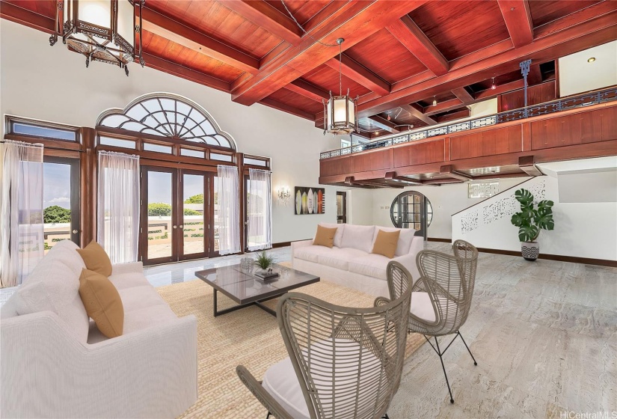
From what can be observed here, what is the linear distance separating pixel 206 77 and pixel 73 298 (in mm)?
5613

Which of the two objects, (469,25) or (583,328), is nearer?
(583,328)

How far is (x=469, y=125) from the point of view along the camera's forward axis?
18.8 feet

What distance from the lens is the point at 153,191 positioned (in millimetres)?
5359

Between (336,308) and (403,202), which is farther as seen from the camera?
(403,202)

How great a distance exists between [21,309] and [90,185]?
173 inches

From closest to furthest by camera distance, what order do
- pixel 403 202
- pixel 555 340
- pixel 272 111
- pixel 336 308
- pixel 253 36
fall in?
pixel 336 308, pixel 555 340, pixel 253 36, pixel 272 111, pixel 403 202

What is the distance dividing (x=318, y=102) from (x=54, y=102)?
5.66 m

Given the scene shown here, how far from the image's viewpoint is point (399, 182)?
8.52 meters

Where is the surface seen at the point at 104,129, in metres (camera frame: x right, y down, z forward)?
(-3.89, -1.53, 4.71)

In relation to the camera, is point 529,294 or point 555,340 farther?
point 529,294

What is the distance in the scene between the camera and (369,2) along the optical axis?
3219 millimetres

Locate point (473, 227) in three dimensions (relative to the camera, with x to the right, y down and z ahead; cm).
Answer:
(503, 56, 751)

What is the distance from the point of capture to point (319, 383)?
942 mm

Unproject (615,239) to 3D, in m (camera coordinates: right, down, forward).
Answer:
(6.67, 0.66, 5.36)

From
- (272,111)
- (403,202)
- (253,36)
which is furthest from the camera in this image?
(403,202)

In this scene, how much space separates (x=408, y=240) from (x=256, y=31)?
4.38m

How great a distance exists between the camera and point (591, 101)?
15.1 feet

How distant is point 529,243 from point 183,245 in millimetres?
8274

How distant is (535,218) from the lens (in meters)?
6.00

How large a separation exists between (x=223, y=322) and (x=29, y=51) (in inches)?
213

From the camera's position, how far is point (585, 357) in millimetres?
2150

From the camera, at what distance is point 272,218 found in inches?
289
